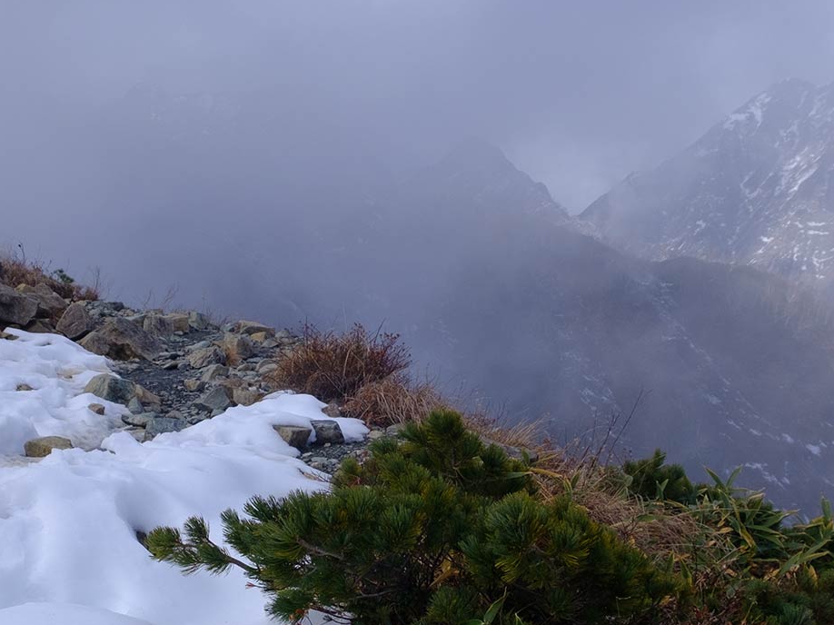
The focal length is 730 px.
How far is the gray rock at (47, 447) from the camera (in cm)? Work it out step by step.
Endpoints: (24, 449), (72, 443)
Physical size ≈ 37.5 cm
Size in pixels = √((72 - 24)² + (449 - 443)²) = 48 px
Depth = focal length × physical size / size in pixels = 730 × 37.5 / 48 = 570.3 cm
